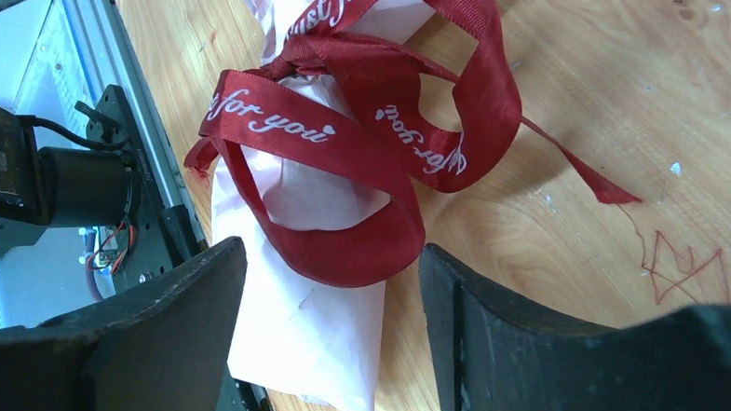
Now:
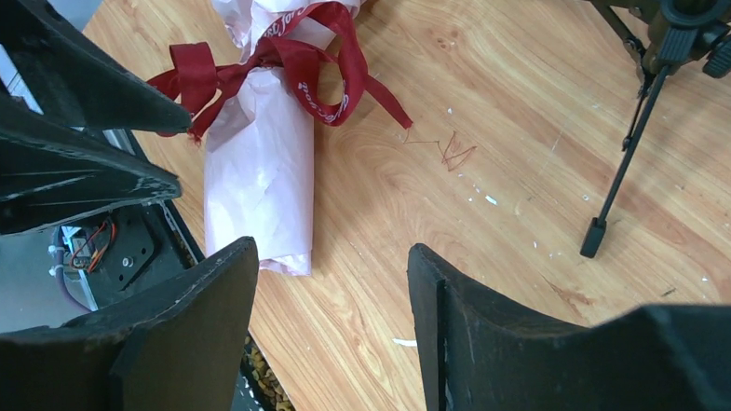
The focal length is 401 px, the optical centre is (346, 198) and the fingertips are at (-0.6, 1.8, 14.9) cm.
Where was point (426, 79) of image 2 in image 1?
[628, 89]
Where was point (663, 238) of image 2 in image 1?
out of view
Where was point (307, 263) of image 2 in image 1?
[369, 409]
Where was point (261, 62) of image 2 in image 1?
[295, 69]
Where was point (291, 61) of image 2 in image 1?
[351, 75]
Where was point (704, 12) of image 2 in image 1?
out of view
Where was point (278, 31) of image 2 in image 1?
[330, 16]
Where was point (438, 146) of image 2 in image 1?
[638, 243]
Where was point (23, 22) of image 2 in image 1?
out of view
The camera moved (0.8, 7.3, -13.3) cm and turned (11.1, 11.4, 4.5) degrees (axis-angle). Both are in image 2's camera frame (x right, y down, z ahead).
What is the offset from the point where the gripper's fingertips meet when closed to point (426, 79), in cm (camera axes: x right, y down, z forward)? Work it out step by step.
Match in image 1: (628, 89)
Lens distortion: small
Corrected for the turn = (628, 89) rotated by (-11.1, -11.4, -4.5) degrees = (510, 160)
Shift in x = 510 − 426 = 84 px
Pixels from centre = 510 − 346 = 164 px
Depth = (focal length × move right − pixels from centre × move ahead) / shift = (401 × 0.8 − 164 × (-13.3)) / 84 = (320.8 − (-2181.2)) / 84 = 2502 / 84 = 29.8 cm
Right of the camera = (x − centre x) × depth / focal length = (426 − 346) × 29.8 / 401 = 5.9 cm
Down from the camera = (y − centre y) × depth / focal length = (79 − 198) × 29.8 / 401 = -8.8 cm
Offset = (right, down, depth) − fingertips = (5.9, -8.8, 29.8) − (-0.6, 1.8, 14.9) = (6.5, -10.6, 14.9) cm
Between the fingers? no
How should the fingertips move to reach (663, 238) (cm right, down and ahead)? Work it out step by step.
Match in image 1: out of view, so can't triangulate
Depth ≈ 21.9 cm
Right of the camera ≈ 17.5 cm
Down from the camera ≈ 2.2 cm
Offset = (right, down, depth) − fingertips = (17.5, 2.2, 21.9) − (-0.6, 1.8, 14.9) = (18.1, 0.4, 7.0) cm
Between the fingers? no
